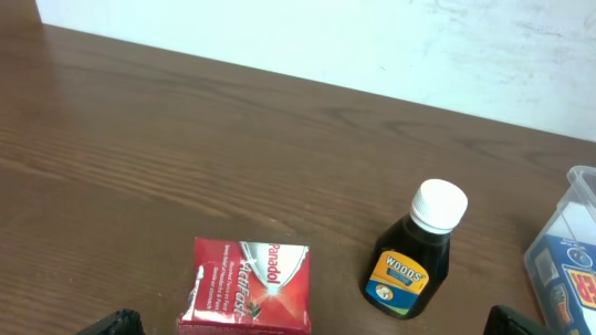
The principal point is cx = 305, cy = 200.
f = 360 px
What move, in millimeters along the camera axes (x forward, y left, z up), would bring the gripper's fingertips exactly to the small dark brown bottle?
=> (150, -71, -17)
